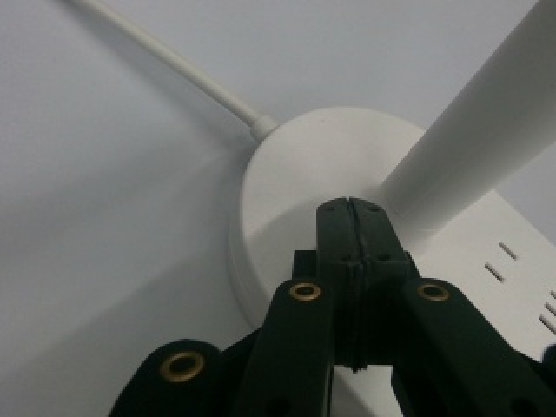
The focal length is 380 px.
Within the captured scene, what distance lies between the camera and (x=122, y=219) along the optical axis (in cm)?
13.1

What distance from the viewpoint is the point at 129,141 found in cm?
14.7

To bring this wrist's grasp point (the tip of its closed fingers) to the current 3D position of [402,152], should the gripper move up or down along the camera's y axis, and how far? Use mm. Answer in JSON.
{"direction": "up", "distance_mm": 29}

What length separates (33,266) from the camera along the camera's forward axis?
0.117 metres

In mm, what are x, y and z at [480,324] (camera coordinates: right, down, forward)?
(34, 19, 60)

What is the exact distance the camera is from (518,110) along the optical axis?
6.8 cm

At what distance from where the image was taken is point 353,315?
76mm

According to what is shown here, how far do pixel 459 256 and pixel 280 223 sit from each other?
63 mm

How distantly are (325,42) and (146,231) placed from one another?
0.492ft

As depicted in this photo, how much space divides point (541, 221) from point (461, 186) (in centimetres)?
15.1

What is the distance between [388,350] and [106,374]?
7.9cm

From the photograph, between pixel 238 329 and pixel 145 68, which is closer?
pixel 238 329

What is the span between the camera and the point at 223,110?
16.6 cm

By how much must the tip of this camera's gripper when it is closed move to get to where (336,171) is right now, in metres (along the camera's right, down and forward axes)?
(0.000, -0.020, 0.014)

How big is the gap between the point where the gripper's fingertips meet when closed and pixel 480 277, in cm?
5.1

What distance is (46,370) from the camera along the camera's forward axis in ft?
0.346

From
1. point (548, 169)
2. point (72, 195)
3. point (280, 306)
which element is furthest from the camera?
point (548, 169)

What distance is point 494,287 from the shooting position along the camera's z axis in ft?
0.391

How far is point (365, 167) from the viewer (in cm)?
13.0

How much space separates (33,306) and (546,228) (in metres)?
0.226

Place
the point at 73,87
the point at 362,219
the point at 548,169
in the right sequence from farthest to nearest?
the point at 548,169 > the point at 73,87 > the point at 362,219

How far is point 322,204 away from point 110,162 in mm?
79

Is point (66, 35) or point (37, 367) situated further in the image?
point (66, 35)

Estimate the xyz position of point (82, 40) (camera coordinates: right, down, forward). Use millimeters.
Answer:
(-81, -70, 165)

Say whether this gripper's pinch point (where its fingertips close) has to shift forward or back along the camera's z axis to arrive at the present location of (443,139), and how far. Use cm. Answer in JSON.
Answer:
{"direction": "back", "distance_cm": 2.8}

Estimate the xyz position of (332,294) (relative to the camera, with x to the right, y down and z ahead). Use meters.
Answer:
(0.010, 0.016, 0.069)

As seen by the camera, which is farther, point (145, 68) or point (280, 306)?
point (145, 68)
